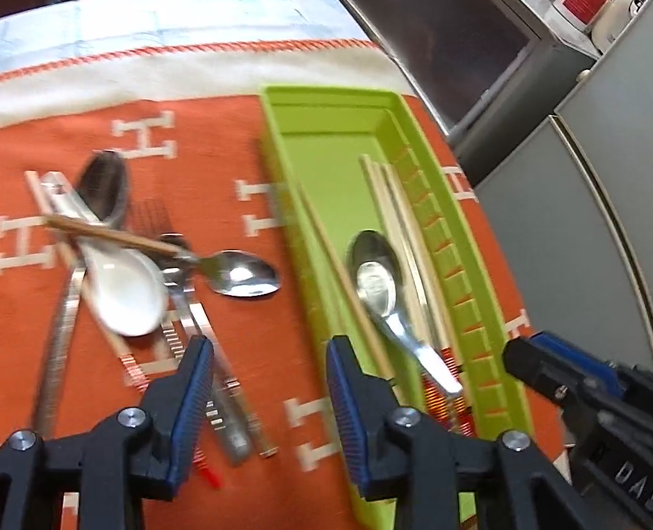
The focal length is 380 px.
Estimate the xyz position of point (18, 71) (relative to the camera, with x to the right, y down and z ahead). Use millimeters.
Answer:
(-270, -173, 221)

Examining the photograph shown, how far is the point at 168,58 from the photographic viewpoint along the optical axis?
0.277 metres

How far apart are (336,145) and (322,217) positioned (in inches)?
2.83

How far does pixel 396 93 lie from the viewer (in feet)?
0.919

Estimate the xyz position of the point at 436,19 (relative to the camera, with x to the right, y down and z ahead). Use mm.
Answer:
(243, -485, 629)

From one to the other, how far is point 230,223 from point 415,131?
0.506 feet

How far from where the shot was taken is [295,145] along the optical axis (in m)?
0.280

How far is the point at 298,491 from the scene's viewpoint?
0.625 ft

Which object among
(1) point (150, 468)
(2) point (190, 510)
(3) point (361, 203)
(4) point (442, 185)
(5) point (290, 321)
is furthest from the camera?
(3) point (361, 203)

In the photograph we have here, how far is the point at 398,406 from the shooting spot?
0.091m

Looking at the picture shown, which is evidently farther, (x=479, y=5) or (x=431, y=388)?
(x=479, y=5)

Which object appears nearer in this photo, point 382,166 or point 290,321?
point 290,321

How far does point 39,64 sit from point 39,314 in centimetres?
23.7

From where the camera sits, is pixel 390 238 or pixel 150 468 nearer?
pixel 150 468

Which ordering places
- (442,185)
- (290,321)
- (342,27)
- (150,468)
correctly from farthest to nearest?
(342,27)
(442,185)
(290,321)
(150,468)

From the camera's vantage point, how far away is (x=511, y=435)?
7.3 cm

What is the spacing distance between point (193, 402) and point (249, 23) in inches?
15.28

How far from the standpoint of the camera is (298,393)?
0.213 meters

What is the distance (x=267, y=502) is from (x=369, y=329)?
11.9cm

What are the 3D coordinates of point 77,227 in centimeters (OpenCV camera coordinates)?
(-14.3, -2.0, 18.4)

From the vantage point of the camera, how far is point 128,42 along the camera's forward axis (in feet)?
0.912

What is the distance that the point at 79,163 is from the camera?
0.712 ft

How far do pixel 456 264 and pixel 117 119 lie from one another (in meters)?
0.270
